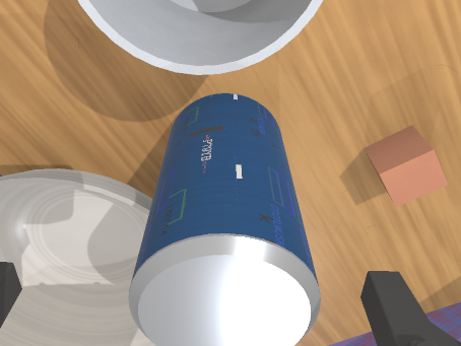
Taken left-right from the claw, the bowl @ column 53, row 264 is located 11.3cm to the left.
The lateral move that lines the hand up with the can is 1.1cm to the right.
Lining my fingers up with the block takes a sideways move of 10.6cm to the right.
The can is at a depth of 12.1cm.
